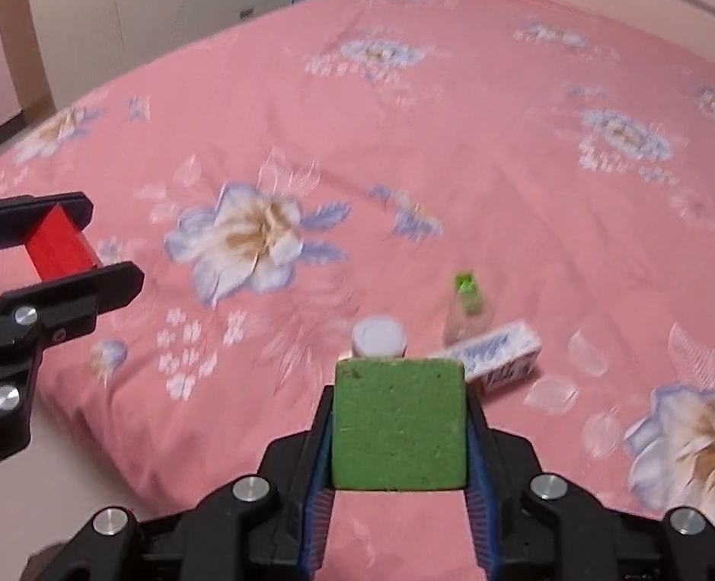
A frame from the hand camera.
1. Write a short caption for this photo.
A robotic gripper holds a green block above a bed with a floral cover.
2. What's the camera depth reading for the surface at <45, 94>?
It's about 1602 mm away.
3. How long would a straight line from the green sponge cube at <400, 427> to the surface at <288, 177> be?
Roughly 613 mm.
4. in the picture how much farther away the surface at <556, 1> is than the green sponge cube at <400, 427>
1519 mm behind.
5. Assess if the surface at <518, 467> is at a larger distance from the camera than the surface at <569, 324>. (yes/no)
no
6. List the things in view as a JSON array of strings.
["green block", "black gripper holding the green block", "second black gripper at the left", "red object in the left gripper", "pink floral fabric", "small clear bottle with a green top", "small white box with blue and red print", "object with a round white top"]
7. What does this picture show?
A black gripper grasps a green block over pink floral fabric, with a few small items lying behind it and another black gripper holding something red at the left.
